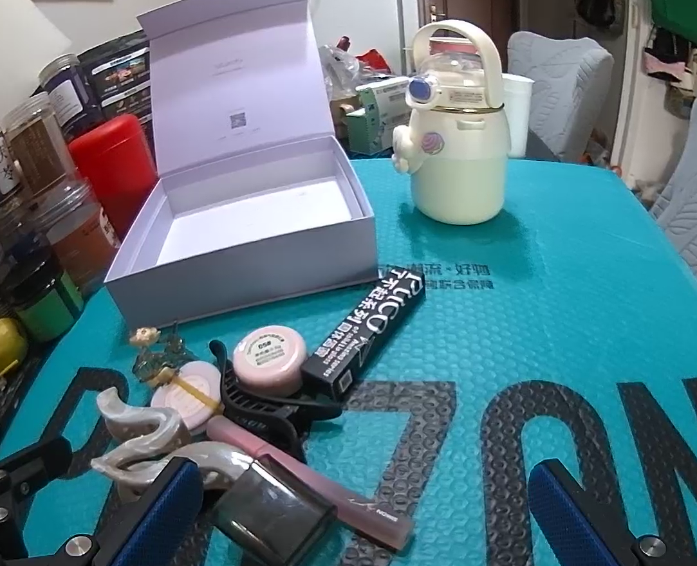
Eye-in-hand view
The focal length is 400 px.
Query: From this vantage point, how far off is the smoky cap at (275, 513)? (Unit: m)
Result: 0.146
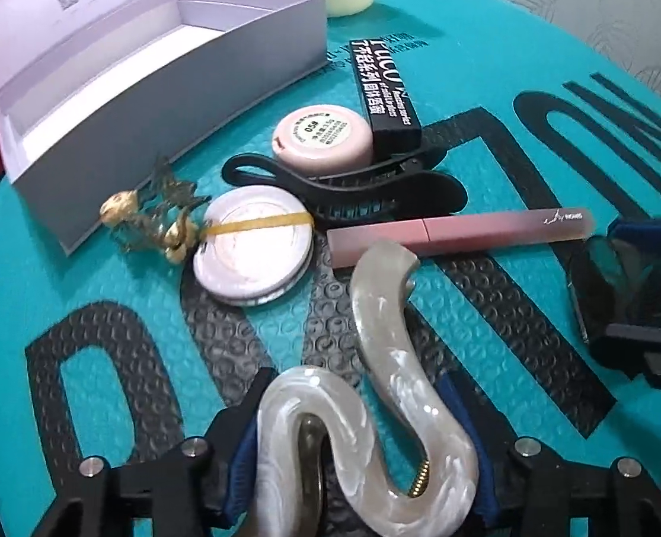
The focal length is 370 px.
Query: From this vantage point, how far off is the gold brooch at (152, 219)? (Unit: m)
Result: 0.139
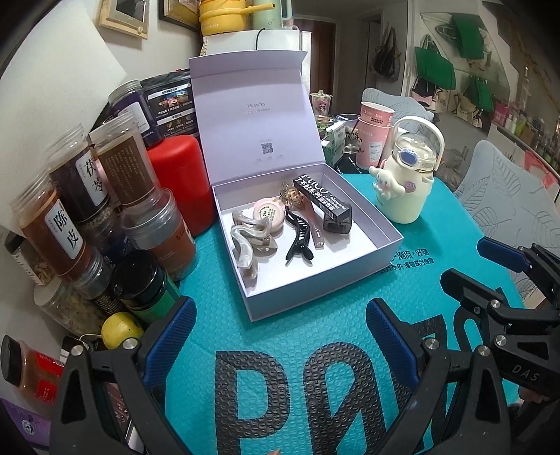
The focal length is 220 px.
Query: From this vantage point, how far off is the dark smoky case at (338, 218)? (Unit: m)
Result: 0.295
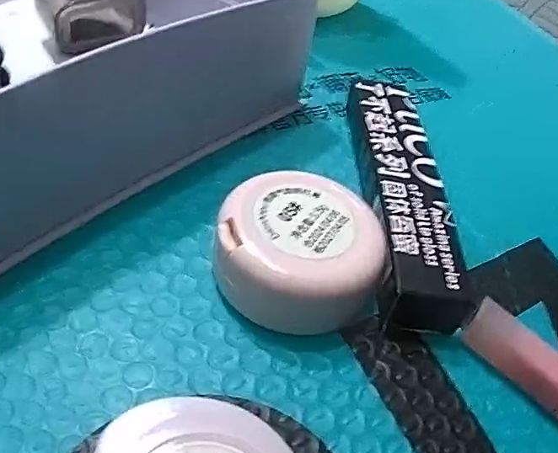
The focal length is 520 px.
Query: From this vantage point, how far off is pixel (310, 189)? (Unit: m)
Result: 0.155
